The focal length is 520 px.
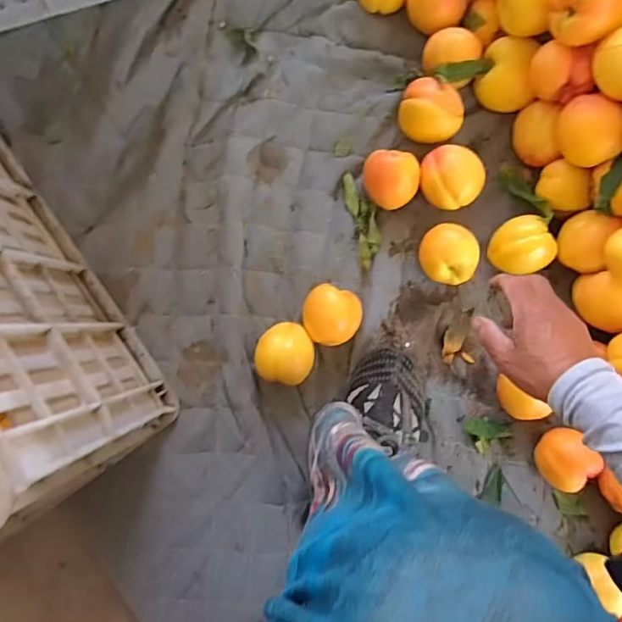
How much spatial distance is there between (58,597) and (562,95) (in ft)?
2.552

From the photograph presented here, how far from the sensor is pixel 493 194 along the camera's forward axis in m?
0.600

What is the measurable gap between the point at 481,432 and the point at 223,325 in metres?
0.315

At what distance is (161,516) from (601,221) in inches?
22.43

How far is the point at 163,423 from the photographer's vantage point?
56.8 cm

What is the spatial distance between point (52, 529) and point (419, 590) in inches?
22.63

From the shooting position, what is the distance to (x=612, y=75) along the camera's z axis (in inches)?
18.90

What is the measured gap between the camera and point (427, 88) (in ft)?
1.841

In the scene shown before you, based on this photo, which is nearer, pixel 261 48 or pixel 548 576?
pixel 548 576

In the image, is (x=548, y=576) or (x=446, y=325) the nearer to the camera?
(x=548, y=576)

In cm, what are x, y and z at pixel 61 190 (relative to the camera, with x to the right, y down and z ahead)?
(-28.7, -13.9, 59.3)

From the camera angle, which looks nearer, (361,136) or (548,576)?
(548,576)

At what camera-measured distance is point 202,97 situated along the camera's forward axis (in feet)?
2.010

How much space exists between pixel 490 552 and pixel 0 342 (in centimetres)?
35.8

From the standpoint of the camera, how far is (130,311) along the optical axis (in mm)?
578

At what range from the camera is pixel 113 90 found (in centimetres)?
57.2

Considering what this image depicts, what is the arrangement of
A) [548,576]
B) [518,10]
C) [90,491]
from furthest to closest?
[90,491]
[518,10]
[548,576]

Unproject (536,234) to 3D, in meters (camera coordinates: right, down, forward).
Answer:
(0.243, -0.082, 0.554)

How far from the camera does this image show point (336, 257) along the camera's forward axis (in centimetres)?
60.2

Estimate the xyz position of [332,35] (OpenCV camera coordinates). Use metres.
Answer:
(0.026, -0.328, 0.613)

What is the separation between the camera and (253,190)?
23.35 inches

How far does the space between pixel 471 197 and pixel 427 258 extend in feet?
0.270

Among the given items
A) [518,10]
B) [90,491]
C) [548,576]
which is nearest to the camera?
[548,576]
